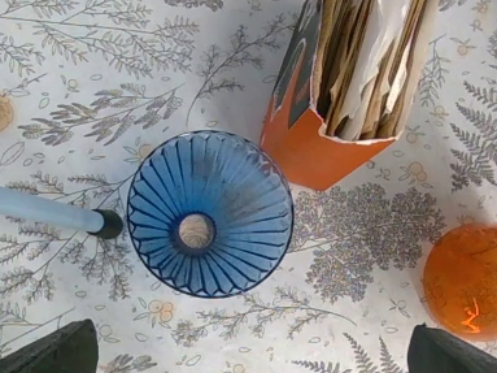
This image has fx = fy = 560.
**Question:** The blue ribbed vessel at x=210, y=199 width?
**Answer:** Approx. 9cm

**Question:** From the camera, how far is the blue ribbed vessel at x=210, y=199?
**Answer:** Approx. 37cm

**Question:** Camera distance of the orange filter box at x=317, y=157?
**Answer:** Approx. 33cm

